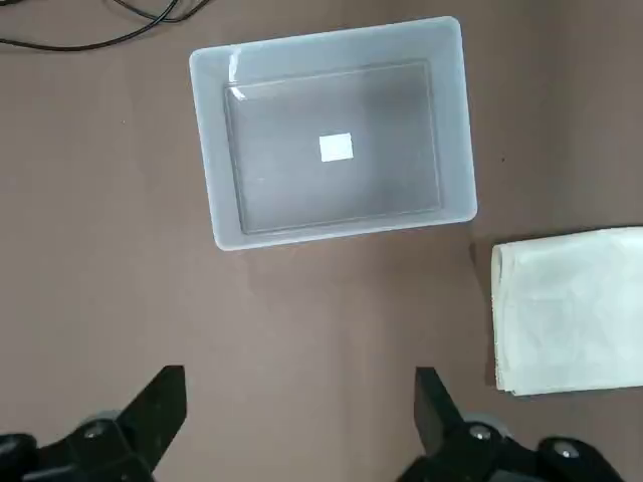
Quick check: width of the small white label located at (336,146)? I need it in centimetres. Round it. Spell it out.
Five centimetres
